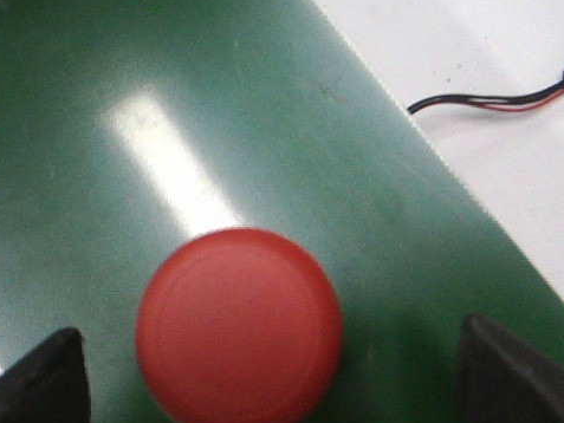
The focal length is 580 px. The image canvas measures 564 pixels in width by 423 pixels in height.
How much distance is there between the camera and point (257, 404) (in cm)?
11.2

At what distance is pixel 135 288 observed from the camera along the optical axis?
0.589 ft

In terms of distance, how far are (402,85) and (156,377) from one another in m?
0.195

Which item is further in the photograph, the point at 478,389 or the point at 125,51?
the point at 125,51

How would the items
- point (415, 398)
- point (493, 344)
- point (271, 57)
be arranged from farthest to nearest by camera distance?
point (271, 57) > point (415, 398) > point (493, 344)

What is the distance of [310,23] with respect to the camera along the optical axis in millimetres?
196

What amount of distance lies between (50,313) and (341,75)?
0.119 m

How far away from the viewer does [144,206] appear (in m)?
0.184

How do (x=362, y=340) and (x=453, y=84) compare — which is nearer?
(x=362, y=340)

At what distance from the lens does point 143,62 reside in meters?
0.194

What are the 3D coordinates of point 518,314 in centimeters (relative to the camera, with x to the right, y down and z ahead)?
(7.1, 3.1, 17.8)

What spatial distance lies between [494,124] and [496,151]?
13mm

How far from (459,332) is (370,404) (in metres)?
0.034

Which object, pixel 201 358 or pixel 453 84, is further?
pixel 453 84

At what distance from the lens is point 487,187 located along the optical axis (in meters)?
0.259

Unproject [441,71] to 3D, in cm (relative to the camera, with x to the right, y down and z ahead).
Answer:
(7.3, -6.4, 26.9)

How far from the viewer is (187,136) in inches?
7.44

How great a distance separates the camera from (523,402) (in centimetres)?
9.0

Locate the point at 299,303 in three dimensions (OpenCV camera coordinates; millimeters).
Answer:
(4, 18, 116)

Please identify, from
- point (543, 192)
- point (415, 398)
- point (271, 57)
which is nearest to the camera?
point (415, 398)

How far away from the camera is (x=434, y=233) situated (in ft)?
0.599

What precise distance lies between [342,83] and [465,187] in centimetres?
5.2

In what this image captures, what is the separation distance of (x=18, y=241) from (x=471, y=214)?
142 millimetres
